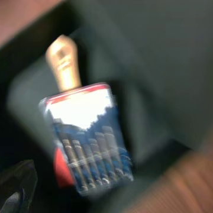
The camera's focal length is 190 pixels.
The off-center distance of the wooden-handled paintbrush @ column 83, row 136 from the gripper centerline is 2.0 inches to the left.
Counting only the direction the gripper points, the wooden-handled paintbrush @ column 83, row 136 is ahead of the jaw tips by 4.7 inches.
